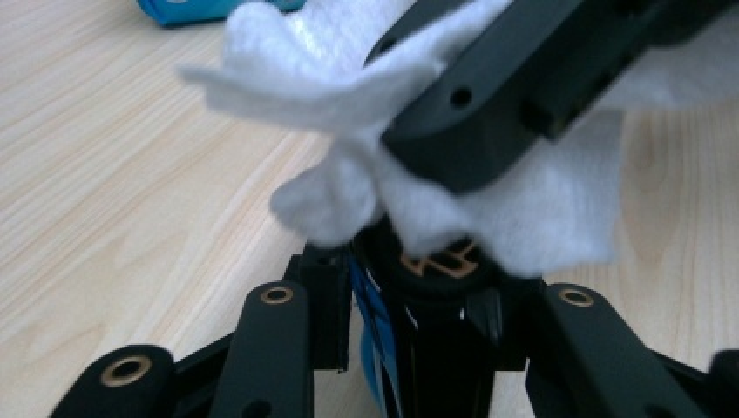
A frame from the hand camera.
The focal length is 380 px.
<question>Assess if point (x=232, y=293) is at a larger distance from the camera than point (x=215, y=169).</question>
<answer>no</answer>
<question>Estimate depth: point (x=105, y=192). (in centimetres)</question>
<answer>16.5</answer>
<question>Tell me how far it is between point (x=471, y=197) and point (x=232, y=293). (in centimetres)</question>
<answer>10.2</answer>
